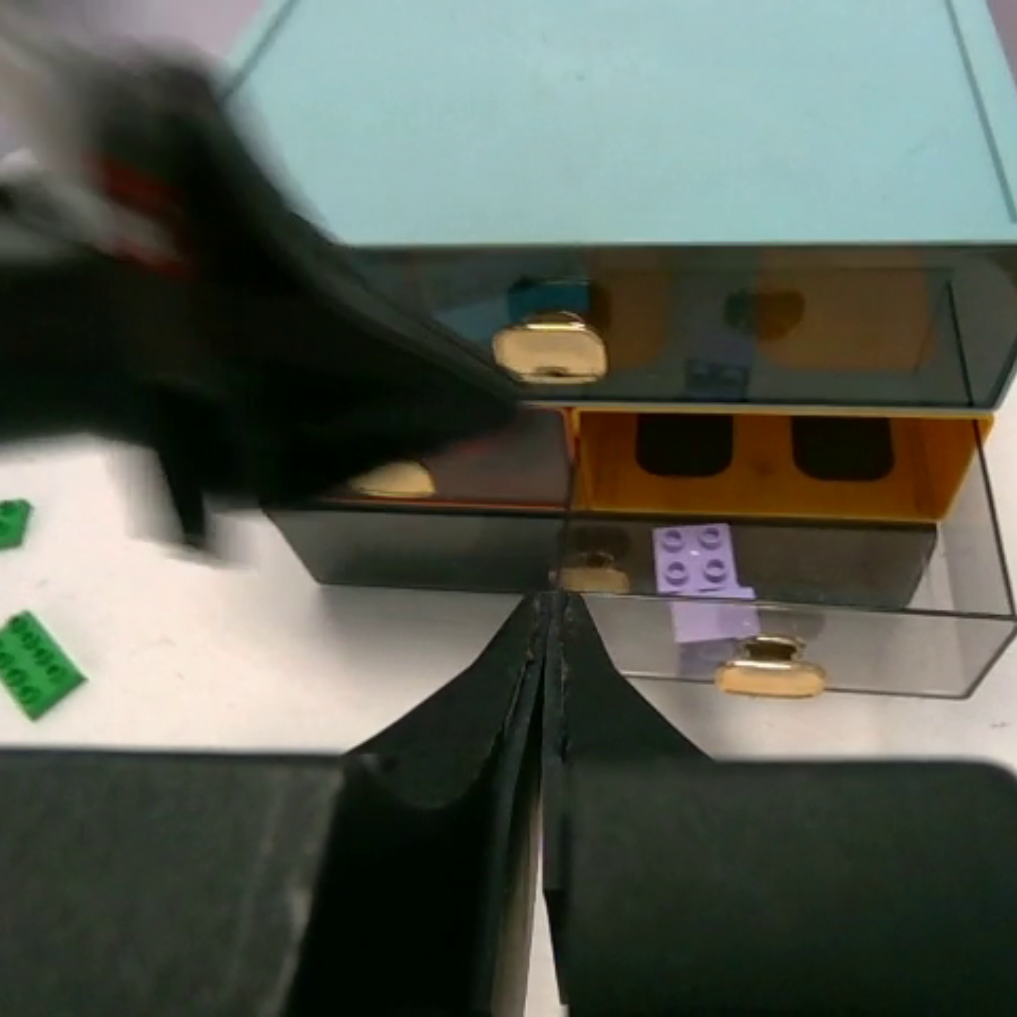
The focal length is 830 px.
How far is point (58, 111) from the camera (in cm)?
14.3
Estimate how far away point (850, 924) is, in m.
0.03
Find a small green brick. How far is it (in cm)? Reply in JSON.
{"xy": [30, 666], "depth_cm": 45.8}
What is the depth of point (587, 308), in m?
0.29
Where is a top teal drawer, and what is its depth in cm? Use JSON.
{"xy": [789, 202], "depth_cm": 27.6}
